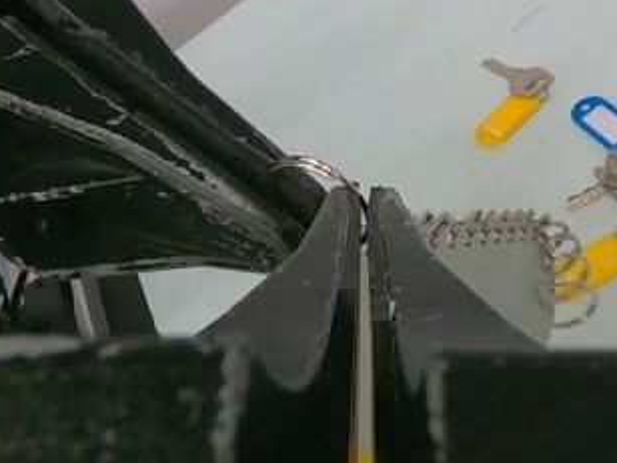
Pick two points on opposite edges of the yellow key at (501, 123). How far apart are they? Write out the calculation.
Physical size ≈ 4.3 cm
Opposite edges: (480, 144), (531, 96)
Size in the image = √((531 - 480)² + (144 - 96)²) = 70 px
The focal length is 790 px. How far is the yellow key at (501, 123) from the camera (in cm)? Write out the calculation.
Depth = focal length · physical size / size in the image = 790 · 4.3 / 70 = 48.5 cm
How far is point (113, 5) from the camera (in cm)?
16.5
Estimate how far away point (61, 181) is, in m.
0.162
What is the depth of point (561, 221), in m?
0.411
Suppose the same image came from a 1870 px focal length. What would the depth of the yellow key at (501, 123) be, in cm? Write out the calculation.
Depth = focal length · physical size / size in the image = 1870 · 4.3 / 70 = 114.9 cm
